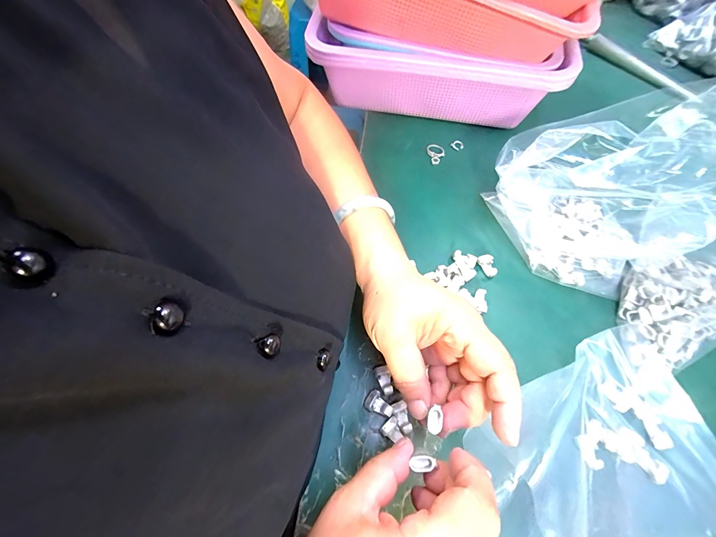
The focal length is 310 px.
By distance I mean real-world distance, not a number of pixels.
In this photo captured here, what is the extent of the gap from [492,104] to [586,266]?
0.21 m

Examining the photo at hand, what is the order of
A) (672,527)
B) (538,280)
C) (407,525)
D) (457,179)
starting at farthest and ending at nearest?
(457,179), (538,280), (672,527), (407,525)

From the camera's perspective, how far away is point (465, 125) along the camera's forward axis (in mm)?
423

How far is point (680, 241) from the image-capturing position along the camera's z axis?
25.9 centimetres

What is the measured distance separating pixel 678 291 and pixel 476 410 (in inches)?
10.11

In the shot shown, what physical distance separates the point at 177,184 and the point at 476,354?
0.569 ft

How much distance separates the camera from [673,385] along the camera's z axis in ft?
0.83

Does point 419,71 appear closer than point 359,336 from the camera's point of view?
No

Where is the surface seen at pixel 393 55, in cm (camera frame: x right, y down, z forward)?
(3.9, -23.2, 34.2)

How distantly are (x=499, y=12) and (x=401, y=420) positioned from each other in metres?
0.38

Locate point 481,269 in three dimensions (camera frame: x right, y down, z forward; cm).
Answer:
(12.5, 0.1, 31.9)

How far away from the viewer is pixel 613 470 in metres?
0.24

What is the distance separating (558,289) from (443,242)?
12.0cm

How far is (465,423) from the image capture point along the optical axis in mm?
189

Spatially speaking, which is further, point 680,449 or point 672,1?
point 672,1

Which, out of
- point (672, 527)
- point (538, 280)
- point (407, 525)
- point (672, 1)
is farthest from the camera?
point (672, 1)

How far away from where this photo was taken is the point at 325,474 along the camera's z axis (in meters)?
0.24

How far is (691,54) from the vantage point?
49.3 centimetres

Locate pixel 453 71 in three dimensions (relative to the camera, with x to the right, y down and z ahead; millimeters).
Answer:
(104, -213, 340)

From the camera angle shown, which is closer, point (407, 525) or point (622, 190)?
point (407, 525)

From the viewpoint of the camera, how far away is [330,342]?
0.614 ft

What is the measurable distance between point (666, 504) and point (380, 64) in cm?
45.8

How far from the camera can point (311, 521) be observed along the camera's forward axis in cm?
22.3
